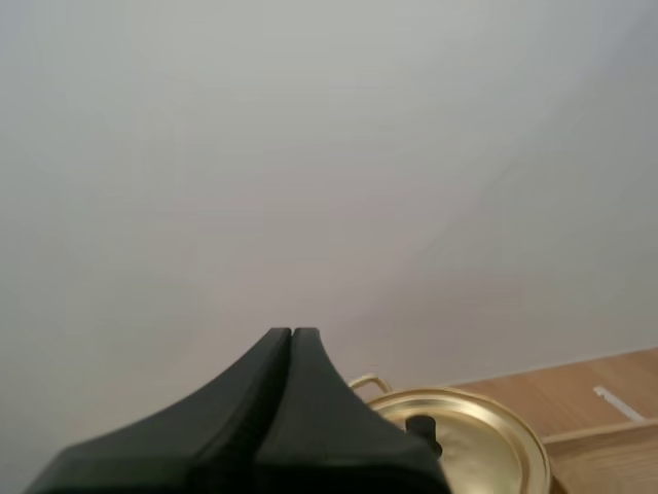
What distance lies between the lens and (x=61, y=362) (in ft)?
1.601

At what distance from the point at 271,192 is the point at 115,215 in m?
0.180

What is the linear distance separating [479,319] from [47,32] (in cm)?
57.9

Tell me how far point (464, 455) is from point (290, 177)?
318 millimetres

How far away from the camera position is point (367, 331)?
1.643 feet

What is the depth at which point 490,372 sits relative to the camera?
517 millimetres

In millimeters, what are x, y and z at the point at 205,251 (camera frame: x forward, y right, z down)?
(469, -151, 12)

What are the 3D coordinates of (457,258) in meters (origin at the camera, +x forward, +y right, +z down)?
(0.487, 0.149, 0.021)

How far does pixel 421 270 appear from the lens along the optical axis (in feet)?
1.600

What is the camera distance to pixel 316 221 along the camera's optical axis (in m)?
0.469

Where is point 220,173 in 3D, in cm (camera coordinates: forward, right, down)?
(45.1, -12.8, -7.6)

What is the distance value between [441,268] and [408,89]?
212mm

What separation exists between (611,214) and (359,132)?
0.326 m

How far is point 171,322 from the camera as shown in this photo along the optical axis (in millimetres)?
485

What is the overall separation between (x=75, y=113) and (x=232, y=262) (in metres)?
0.232

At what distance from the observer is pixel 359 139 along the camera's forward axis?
1.482 feet

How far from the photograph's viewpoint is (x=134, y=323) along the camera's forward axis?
0.483 metres

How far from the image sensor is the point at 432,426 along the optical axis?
29.1 centimetres
